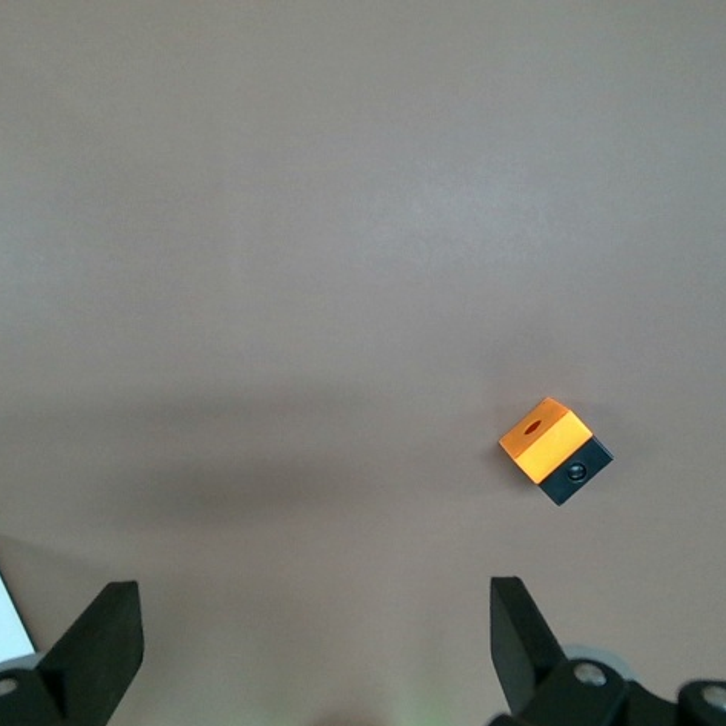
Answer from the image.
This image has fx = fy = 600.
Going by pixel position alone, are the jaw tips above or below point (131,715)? above
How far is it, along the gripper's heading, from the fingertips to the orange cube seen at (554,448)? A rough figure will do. 0.38 m
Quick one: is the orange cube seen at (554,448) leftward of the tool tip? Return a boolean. false
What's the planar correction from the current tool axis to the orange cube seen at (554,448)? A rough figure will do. right by 0.20 m, down by 0.06 m
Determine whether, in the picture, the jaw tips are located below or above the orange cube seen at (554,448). below
